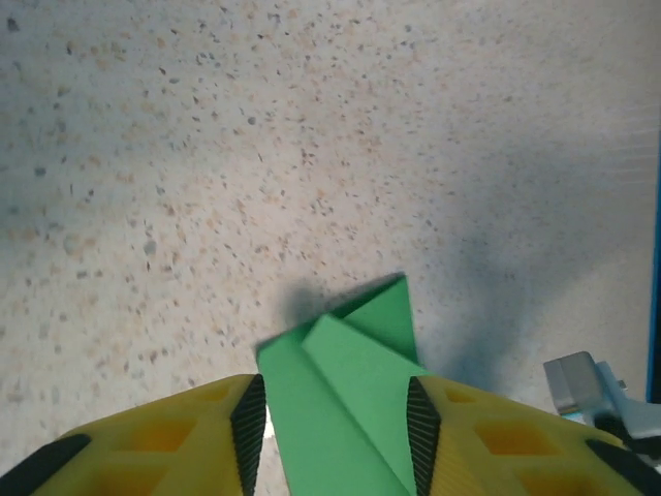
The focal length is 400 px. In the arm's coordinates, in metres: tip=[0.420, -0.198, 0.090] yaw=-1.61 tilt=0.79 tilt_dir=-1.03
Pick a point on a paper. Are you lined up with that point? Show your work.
Paper: at (351, 383)
Where the gripper would land if lowered vertically: (202, 324)
Offset right in the picture: about 0.069 m
Offset up in the picture: about -0.038 m
Picture right, in the arm's axes = (cos(yaw), sin(yaw)) = (cos(-1.61), sin(-1.61)) = (-0.039, -0.999)
Picture up, in the arm's axes = (-sin(yaw), cos(yaw)) = (0.999, -0.039)
Move = offset right * picture right + offset up * picture up = 0.069 * (-0.039, -0.999) + (-0.038) * (0.999, -0.039) = (-0.041, -0.067) m
New position = tip + move = (0.420, -0.198) + (-0.041, -0.067) = (0.379, -0.265) m
Distance to move = sqrt((-0.041)^2 + (-0.067)^2) = 0.079 m
Lined up (within 0.02 m)? 0.079 >= 0.02, so no
